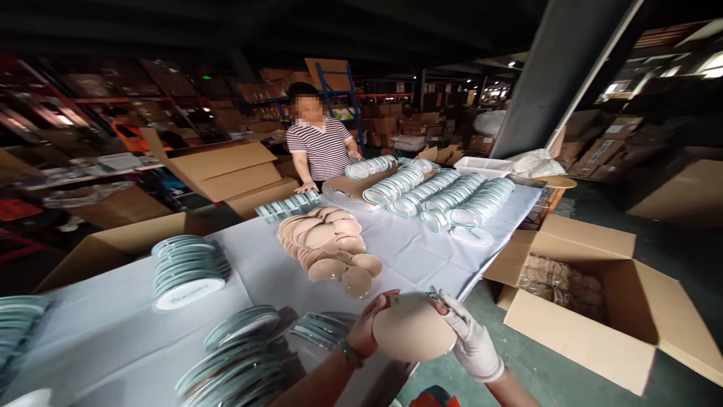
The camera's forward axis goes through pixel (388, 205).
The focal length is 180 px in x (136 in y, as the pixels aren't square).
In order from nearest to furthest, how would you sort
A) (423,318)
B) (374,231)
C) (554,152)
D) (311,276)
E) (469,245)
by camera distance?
1. (423,318)
2. (311,276)
3. (469,245)
4. (374,231)
5. (554,152)

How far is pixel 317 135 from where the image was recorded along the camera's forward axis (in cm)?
126.3

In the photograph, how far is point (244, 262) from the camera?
0.835 metres

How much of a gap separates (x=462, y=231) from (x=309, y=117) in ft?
3.947

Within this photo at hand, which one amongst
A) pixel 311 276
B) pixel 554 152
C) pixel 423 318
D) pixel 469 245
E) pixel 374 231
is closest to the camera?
pixel 423 318

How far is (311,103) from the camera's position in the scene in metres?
1.075

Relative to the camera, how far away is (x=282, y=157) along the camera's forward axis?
271.7 cm

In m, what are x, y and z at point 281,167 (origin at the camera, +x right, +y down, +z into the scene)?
(-1.545, -0.721, 2.585)

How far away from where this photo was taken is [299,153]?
129.4 cm

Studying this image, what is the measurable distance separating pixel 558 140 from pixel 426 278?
1.815 meters

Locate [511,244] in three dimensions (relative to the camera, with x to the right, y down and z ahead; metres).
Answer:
(0.990, 0.422, 1.437)

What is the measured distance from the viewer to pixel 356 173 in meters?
1.235

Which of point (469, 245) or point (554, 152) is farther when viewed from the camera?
point (554, 152)

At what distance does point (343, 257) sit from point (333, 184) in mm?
710

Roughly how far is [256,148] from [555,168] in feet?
8.498

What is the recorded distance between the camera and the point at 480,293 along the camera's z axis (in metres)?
1.350

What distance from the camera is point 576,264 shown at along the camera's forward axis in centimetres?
151.9

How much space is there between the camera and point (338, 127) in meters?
1.346

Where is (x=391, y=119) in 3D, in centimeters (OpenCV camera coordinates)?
(8.0, -264.6, 419.1)

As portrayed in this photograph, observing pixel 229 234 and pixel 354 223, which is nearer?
pixel 354 223

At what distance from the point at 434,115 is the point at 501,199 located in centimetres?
396.9

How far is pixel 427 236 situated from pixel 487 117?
275.4 centimetres
